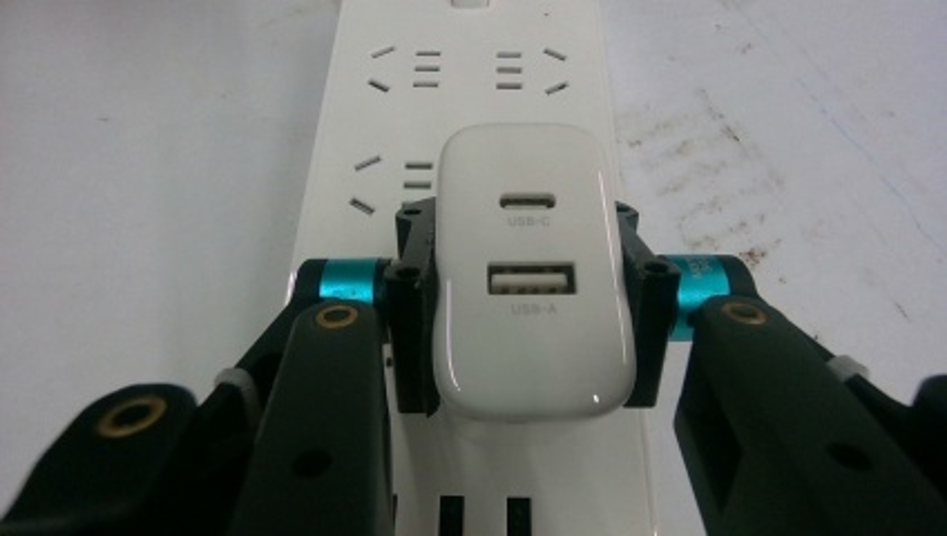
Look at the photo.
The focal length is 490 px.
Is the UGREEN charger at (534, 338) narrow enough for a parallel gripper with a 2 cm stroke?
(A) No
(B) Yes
(A)
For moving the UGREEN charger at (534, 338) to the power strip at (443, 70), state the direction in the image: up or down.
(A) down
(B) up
(B)
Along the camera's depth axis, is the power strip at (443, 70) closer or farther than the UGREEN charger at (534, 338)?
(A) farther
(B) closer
(A)
